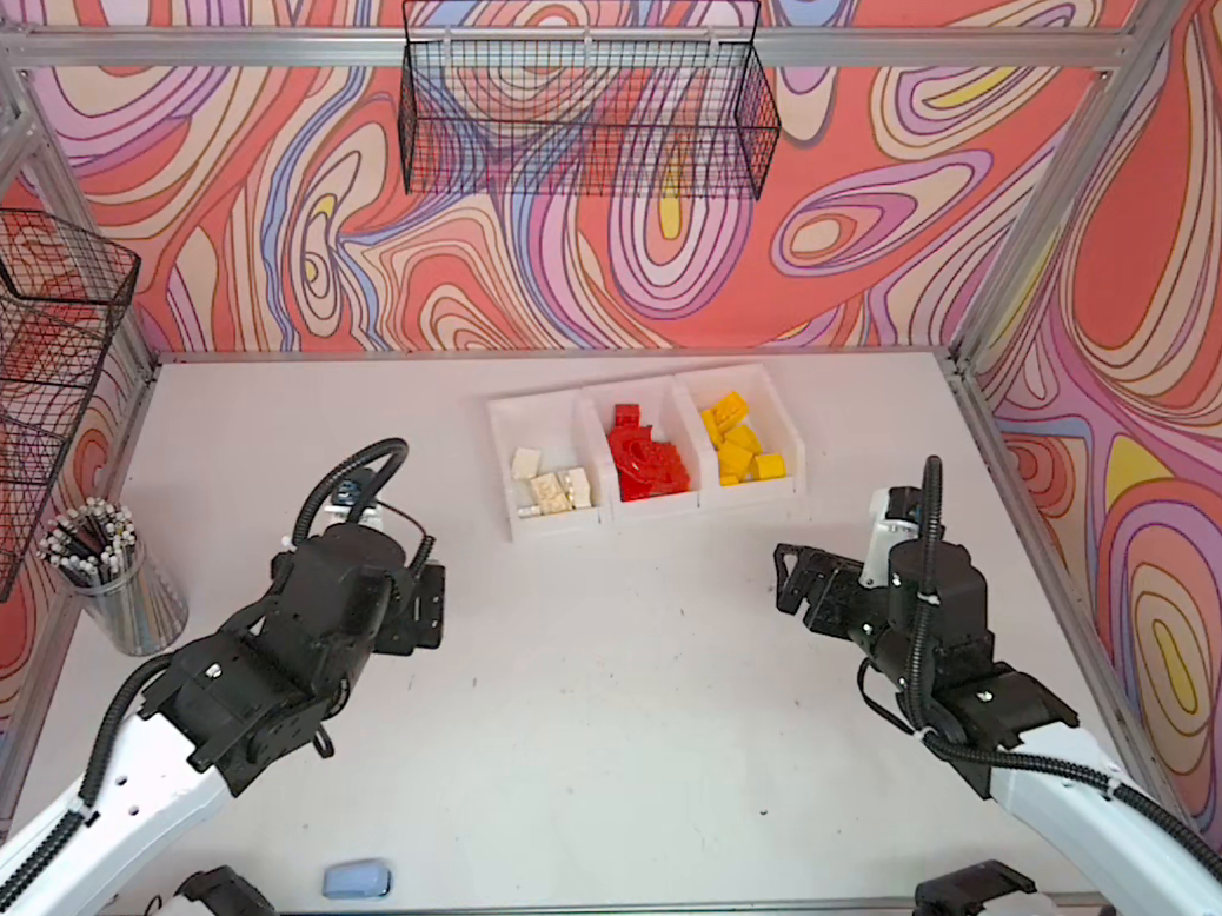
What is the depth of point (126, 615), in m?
0.89
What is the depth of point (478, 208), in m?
1.12
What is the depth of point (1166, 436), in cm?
89.9
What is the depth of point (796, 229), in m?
1.15
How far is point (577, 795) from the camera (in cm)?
85.4
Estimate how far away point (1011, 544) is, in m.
1.05
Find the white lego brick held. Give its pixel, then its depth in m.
(549, 492), 1.068 m
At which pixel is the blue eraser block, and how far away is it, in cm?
(340, 878), 78.3 cm
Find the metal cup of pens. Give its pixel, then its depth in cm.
(94, 546), 85.4 cm
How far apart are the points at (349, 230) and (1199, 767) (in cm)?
112.1
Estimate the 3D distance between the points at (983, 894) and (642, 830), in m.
0.29
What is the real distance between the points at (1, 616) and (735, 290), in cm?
98.8
